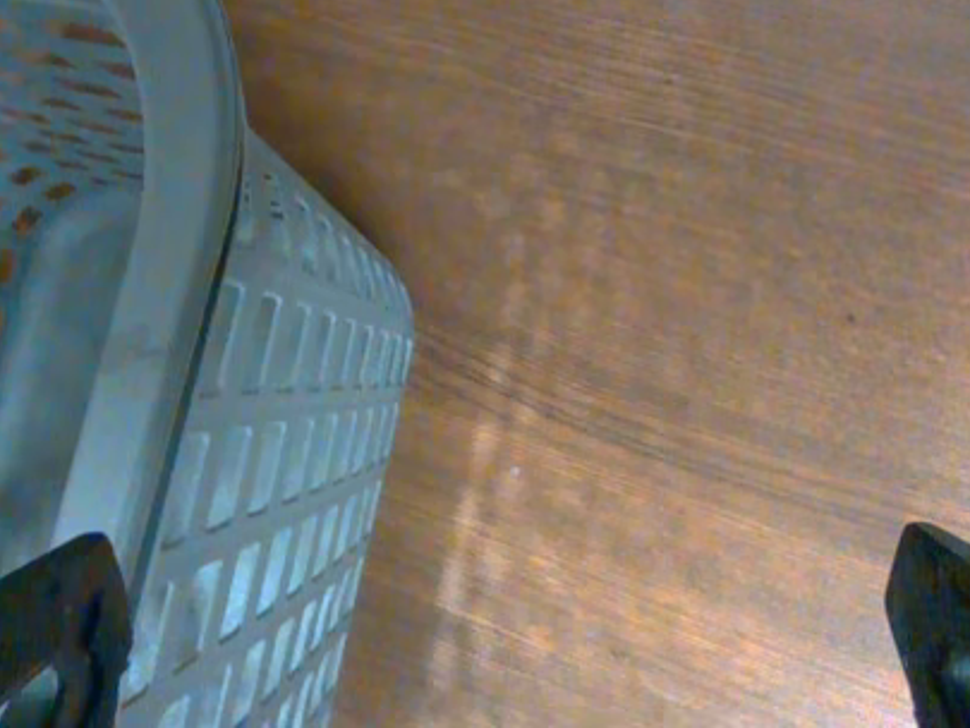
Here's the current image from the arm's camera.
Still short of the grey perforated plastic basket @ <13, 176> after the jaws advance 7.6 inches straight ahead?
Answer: Yes
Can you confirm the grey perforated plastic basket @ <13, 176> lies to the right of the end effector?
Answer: No
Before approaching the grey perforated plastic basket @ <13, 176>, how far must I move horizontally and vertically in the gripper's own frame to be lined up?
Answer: 10.1 inches left / 1.8 inches down
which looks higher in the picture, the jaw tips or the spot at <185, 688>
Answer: The jaw tips
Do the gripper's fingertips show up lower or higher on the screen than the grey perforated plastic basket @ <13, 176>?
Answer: Lower
